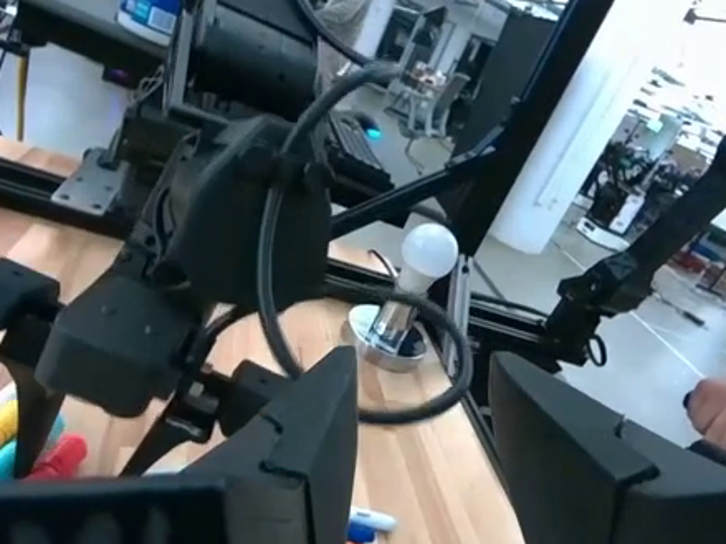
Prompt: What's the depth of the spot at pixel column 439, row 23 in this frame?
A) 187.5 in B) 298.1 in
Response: A)

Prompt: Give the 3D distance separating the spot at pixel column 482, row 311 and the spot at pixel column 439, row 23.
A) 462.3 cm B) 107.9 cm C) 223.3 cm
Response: A)

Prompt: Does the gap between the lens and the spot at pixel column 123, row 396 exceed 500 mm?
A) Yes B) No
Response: B)

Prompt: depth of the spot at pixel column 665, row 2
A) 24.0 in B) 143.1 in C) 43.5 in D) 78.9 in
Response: B)

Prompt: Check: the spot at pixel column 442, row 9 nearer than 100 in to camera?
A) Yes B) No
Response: B)

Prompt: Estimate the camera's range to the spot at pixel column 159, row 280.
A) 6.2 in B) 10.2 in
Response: B)

